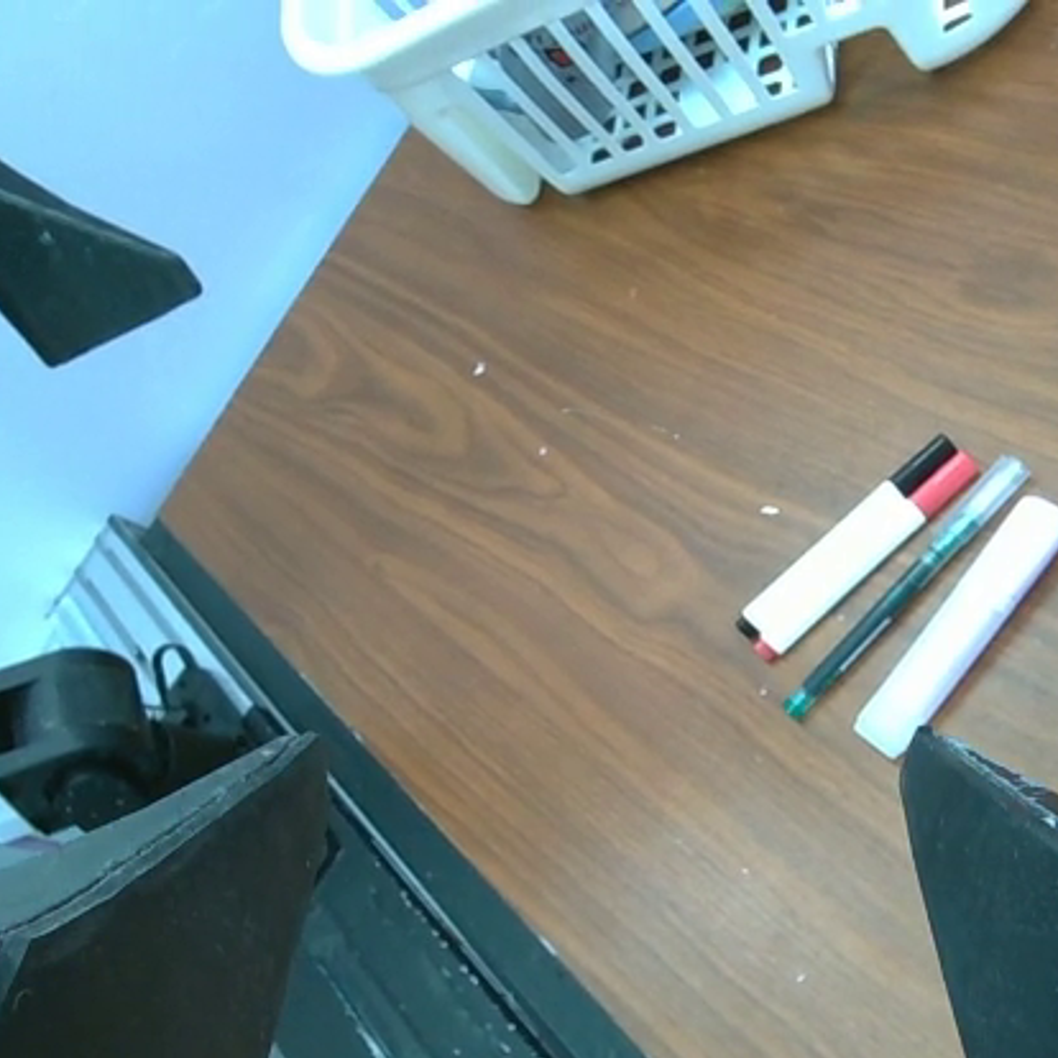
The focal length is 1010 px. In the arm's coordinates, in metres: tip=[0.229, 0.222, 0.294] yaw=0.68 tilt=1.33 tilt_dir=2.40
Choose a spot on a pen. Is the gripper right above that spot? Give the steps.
Pen: at (1005, 474)
Going straight down, the gripper lands at: (1010, 935)
Gap right in the picture ~ 0.028 m
Gap up in the picture ~ 0.181 m
Picture right, in the arm's axes = (cos(yaw), sin(yaw)) = (cos(0.68), sin(0.68)) = (0.778, 0.629)
Picture up, in the arm's axes = (-sin(yaw), cos(yaw)) = (-0.629, 0.778)
Move = gap right * picture right + gap up * picture up = 0.028 * (0.778, 0.629) + 0.181 * (-0.629, 0.778) = (-0.092, 0.158) m
Target = tip + move = (0.229, 0.222) + (-0.092, 0.158) = (0.137, 0.380) m
Length of the move = sqrt((-0.092)**2 + 0.158**2) = 0.183 m
Lined up (within 0.02 m)? 0.183 >= 0.02, so no
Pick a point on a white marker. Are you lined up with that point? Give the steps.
White marker: at (1023, 548)
Going straight down, the gripper lands at: (1010, 935)
Gap right in the picture ~ 0.031 m
Gap up in the picture ~ 0.141 m
Picture right, in the arm's axes = (cos(yaw), sin(yaw)) = (cos(0.68), sin(0.68)) = (0.778, 0.629)
Picture up, in the arm's axes = (-sin(yaw), cos(yaw)) = (-0.629, 0.778)
Move = gap right * picture right + gap up * picture up = 0.031 * (0.778, 0.629) + 0.141 * (-0.629, 0.778) = (-0.065, 0.129) m
Target = tip + move = (0.229, 0.222) + (-0.065, 0.129) = (0.164, 0.351) m
Length of the move = sqrt((-0.065)**2 + 0.129**2) = 0.144 m
Lined up (within 0.02 m)? 0.144 >= 0.02, so no
